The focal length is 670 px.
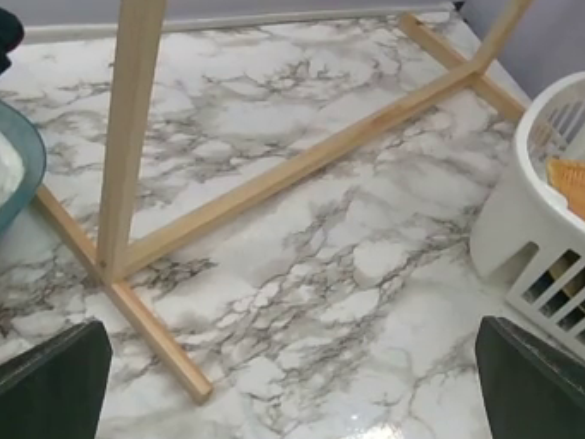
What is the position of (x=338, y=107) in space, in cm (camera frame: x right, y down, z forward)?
(5.7, -13.7, 83.2)

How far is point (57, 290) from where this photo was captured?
1.898 ft

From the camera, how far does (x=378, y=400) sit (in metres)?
0.60

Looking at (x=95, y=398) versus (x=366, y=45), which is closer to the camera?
(x=95, y=398)

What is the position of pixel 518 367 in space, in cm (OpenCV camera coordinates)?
(4.0, 2.6, 11.7)

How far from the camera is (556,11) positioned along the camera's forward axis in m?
0.96

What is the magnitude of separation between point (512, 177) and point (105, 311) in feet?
1.30

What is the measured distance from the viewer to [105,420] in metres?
0.52

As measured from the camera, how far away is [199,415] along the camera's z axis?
544 millimetres

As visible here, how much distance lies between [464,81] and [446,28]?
152 millimetres

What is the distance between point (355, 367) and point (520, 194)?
0.727ft

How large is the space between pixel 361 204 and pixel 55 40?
39.0 centimetres

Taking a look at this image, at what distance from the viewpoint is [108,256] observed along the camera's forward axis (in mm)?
545

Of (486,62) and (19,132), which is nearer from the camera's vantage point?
(19,132)

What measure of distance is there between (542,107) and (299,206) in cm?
26.5

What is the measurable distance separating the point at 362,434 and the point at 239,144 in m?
0.34

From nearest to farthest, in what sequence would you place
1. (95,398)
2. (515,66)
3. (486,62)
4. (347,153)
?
(95,398) < (347,153) < (486,62) < (515,66)

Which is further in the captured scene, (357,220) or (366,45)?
(366,45)

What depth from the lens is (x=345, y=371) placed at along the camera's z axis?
23.87 inches

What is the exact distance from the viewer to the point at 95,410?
0.472ft

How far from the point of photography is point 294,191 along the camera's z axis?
2.380 feet

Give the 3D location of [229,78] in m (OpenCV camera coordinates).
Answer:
(-0.075, -0.167, 0.810)

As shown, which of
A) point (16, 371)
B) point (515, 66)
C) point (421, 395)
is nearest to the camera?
point (16, 371)
